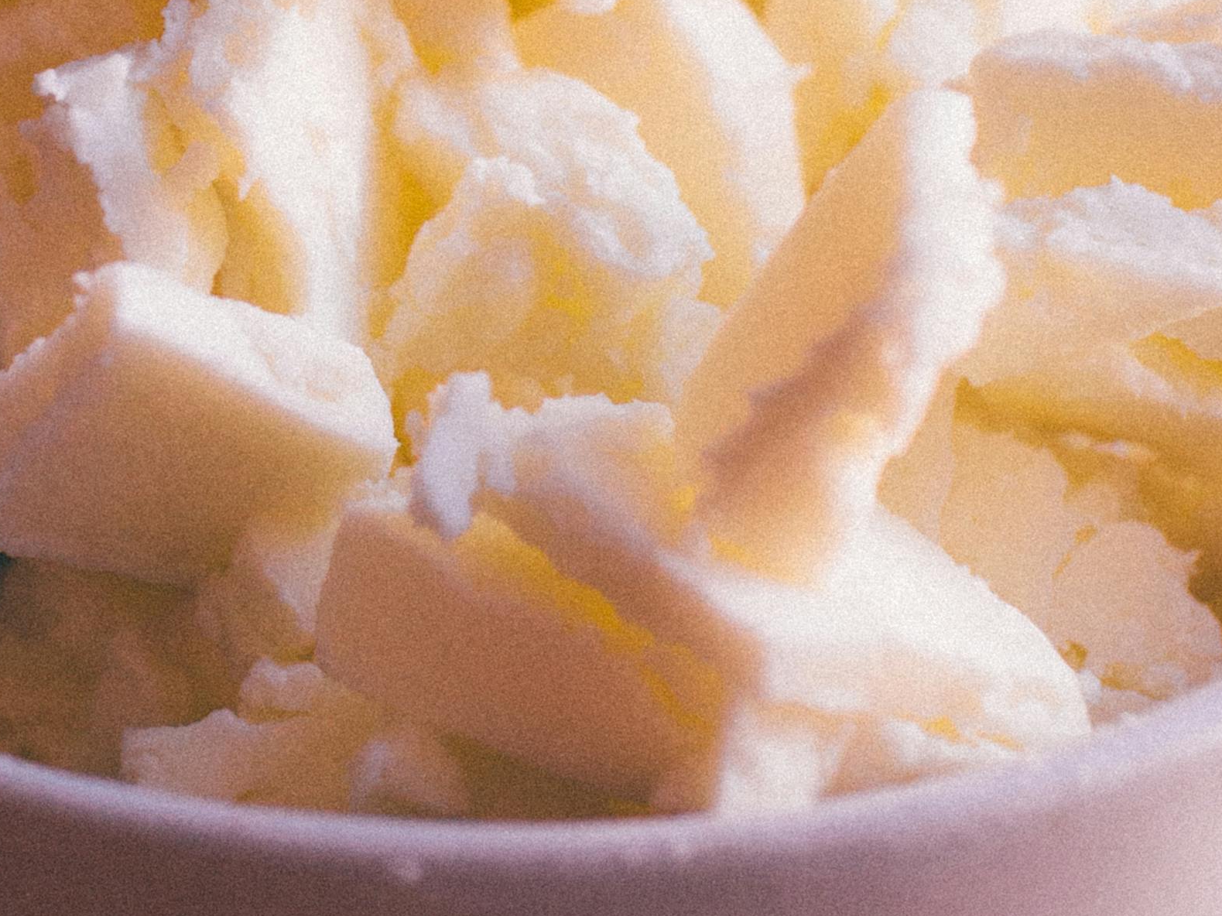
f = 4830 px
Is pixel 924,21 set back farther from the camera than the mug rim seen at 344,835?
yes
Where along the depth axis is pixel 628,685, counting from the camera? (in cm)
roughly 24 cm
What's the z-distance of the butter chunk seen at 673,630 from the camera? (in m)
roughly 0.23 m
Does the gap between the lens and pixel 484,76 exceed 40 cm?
no
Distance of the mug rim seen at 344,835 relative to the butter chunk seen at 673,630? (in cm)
roughly 2 cm
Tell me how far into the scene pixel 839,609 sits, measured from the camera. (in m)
roughly 0.24 m
